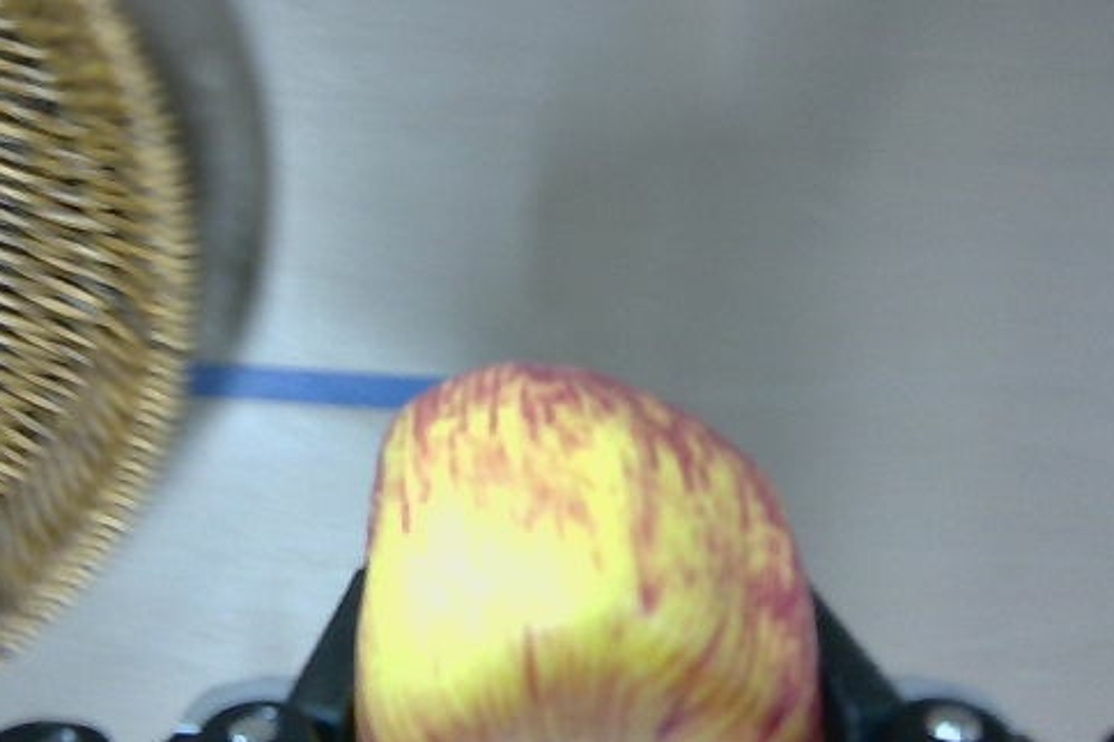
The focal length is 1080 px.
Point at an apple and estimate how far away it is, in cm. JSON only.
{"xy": [589, 621], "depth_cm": 10.7}
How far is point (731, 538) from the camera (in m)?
0.117
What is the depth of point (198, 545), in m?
0.301
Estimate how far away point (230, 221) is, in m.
0.275
